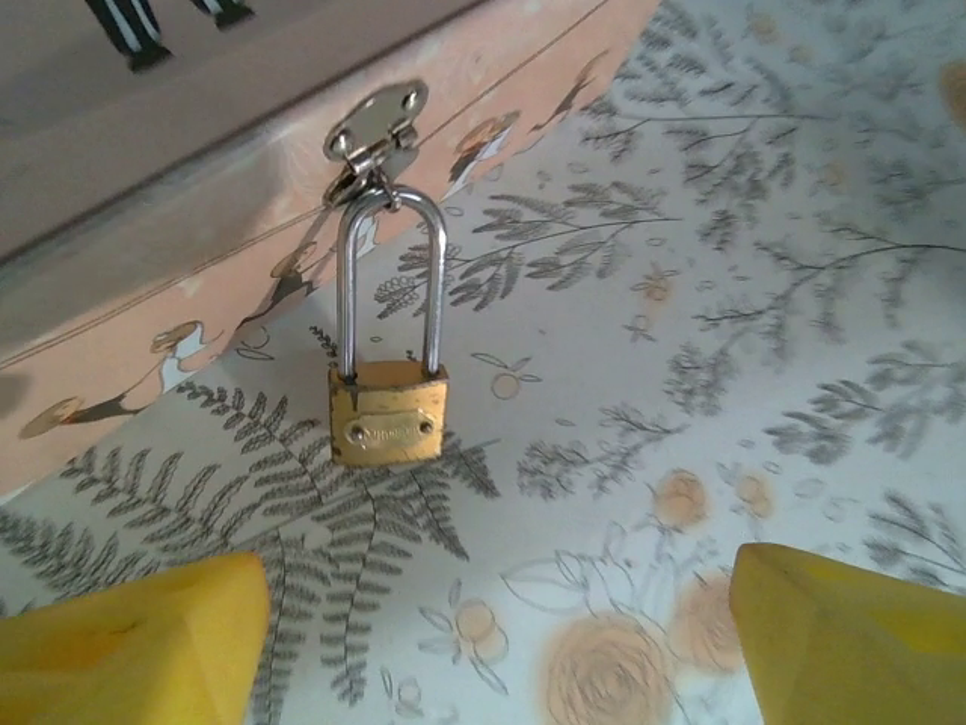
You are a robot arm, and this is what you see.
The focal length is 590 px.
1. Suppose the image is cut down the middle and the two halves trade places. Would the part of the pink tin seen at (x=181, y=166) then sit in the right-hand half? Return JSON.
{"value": "yes"}
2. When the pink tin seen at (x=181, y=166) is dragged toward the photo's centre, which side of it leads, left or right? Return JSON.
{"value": "right"}
